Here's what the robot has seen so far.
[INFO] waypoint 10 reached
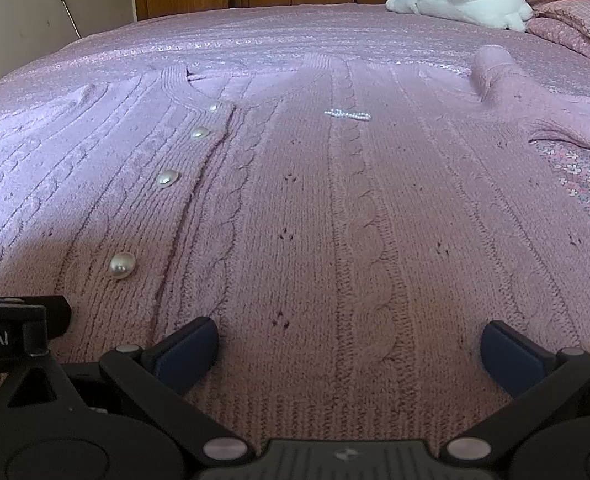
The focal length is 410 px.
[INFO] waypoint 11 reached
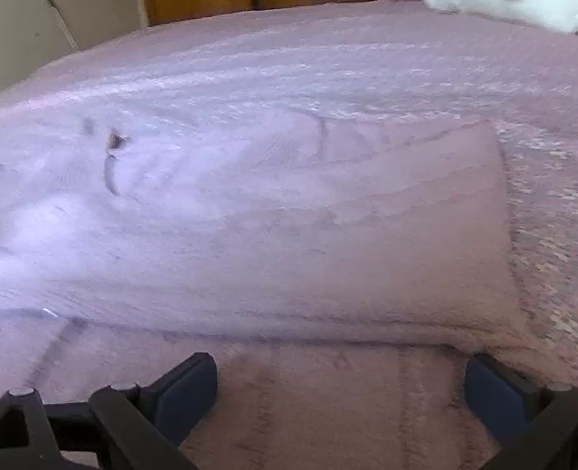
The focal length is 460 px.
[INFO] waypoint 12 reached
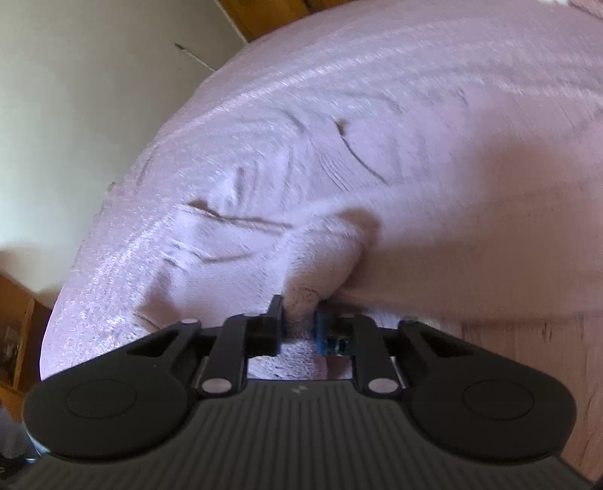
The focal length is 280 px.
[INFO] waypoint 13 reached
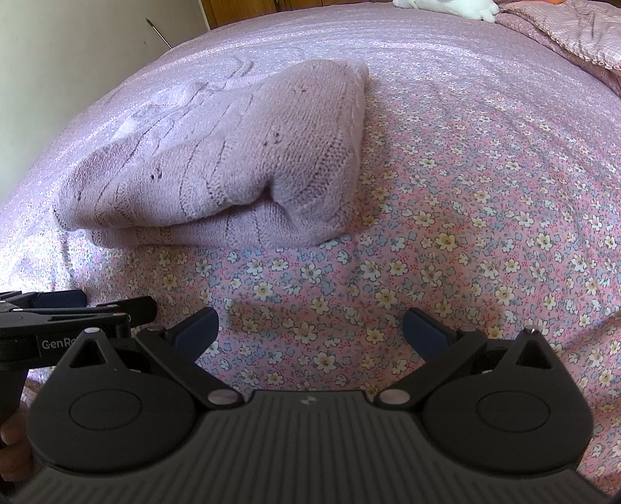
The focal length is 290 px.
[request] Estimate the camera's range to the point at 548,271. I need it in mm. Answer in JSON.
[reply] {"value_mm": 127}
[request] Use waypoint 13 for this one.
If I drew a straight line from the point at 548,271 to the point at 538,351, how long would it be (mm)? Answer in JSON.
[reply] {"value_mm": 97}
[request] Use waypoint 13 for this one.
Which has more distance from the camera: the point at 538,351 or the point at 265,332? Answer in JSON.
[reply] {"value": "point at 265,332"}
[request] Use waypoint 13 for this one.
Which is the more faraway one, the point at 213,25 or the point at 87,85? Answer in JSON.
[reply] {"value": "point at 213,25"}
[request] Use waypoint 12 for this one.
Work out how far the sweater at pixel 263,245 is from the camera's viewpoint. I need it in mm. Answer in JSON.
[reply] {"value_mm": 239}
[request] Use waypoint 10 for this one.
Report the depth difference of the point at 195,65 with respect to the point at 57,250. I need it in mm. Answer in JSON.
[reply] {"value_mm": 276}
